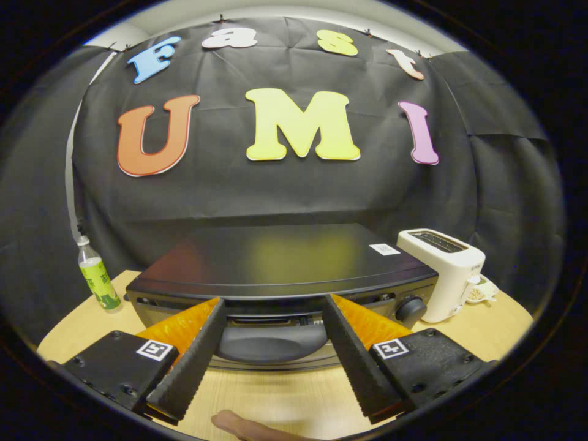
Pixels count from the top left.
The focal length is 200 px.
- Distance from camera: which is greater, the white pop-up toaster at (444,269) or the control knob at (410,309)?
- It's the white pop-up toaster.
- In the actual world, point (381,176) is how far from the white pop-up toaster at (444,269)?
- roughly 41.9 cm
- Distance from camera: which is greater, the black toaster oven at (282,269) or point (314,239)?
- I'd go with point (314,239).
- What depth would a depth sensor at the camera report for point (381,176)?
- That's 59.3 cm.
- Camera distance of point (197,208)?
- That's 51.0 cm.
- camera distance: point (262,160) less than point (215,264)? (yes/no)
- No
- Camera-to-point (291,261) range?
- The camera is 21.1 cm from point (291,261).
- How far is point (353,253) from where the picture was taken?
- Roughly 23.0 cm from the viewpoint.
